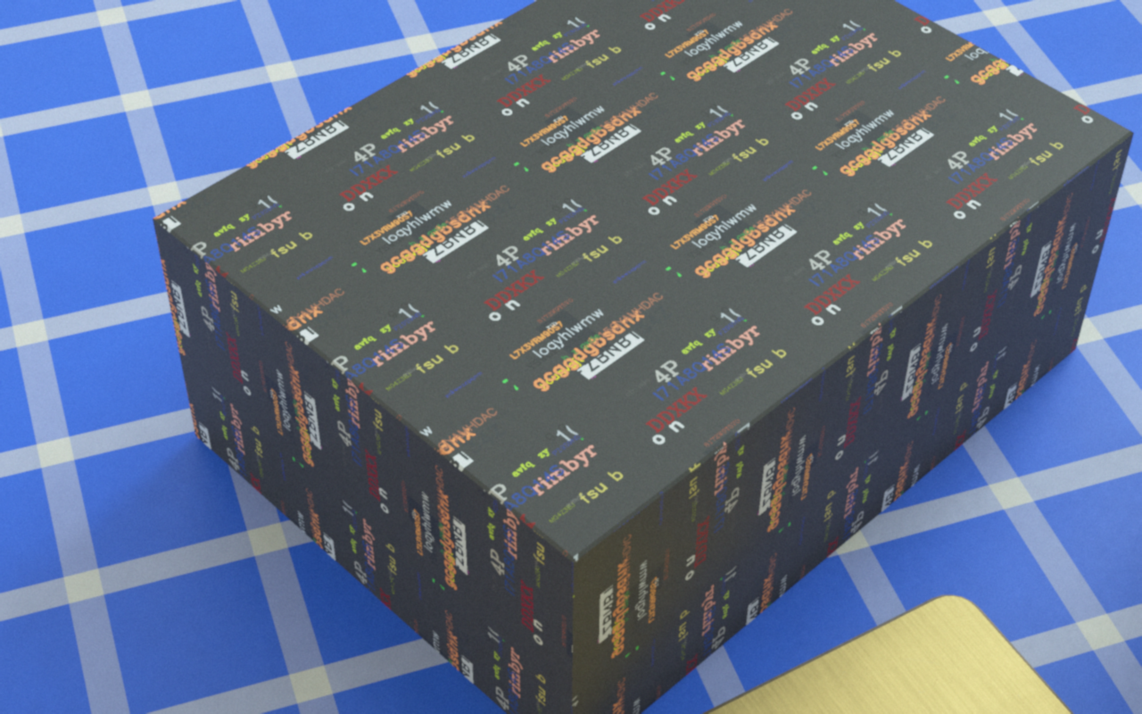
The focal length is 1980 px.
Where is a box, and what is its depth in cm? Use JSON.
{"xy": [634, 317], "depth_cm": 52.2}
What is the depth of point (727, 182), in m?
0.56
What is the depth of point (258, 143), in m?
0.71
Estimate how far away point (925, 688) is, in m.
0.54
